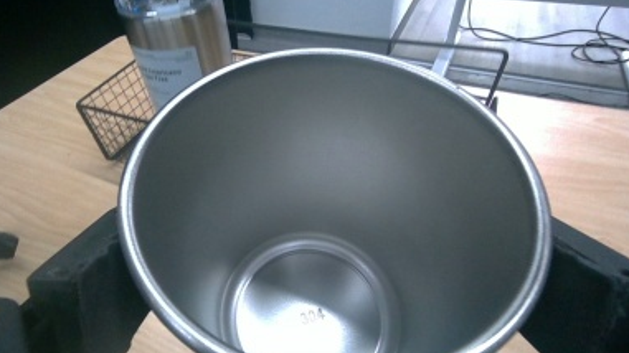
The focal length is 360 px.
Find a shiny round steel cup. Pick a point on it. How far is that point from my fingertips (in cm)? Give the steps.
Where the fingertips would meet: at (316, 213), depth ~ 11.2 cm
Shiny round steel cup: at (335, 218), depth ~ 12.3 cm
Forward = object depth - fingertip depth = 12.3 - 11.2 = 1.1 cm
Right of the fingertips ~ 0.7 cm
Down from the fingertips ~ 0.2 cm
Straight-line distance = sqrt(forward**2 + right**2 + down**2) = sqrt(1.1**2 + 0.7**2 + 0.2**2) = 1.3 cm
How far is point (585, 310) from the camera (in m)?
0.07
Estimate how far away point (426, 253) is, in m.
0.10
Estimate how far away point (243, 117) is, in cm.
9.6
